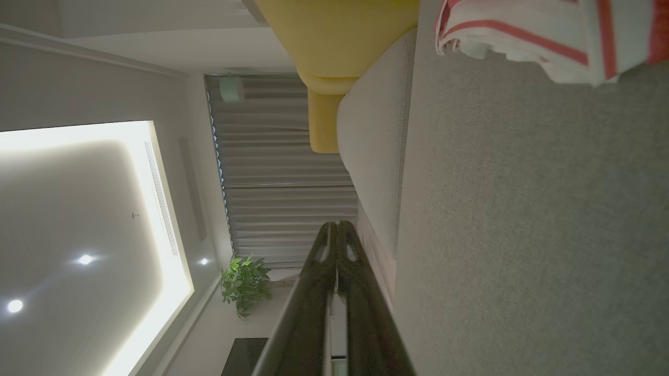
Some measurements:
[request] Guess how far point [430, 272] is from the lens.
A: 8.6 feet
B: 1.9 feet
C: 0.9 feet
D: 4.1 feet
[reply] C
[request] How far away does point [185, 308] sit from the point where this was shot?
A: 5.3 feet
B: 10.8 feet
C: 15.5 feet
D: 7.5 feet
[reply] B
[request] depth from camera for point [231, 18]
A: 5.0 feet
B: 1.3 feet
C: 9.6 feet
D: 2.6 feet
[reply] A
[request] Order point [116, 314] and point [296, 249] by distance to the camera: which is closest?
A: point [116, 314]
B: point [296, 249]
[reply] A
[request] Please report the distance between the lens and point [570, 318].
A: 0.7 feet
B: 0.4 feet
C: 0.3 feet
[reply] B
[request] Based on this photo, what's the distance between point [185, 308] and point [116, 314]?
A: 3.4 feet
B: 5.7 feet
[reply] A
[request] what is distance of point [57, 362] to the camera
A: 13.0 feet
B: 8.6 feet
C: 19.5 feet
D: 5.7 feet
[reply] D
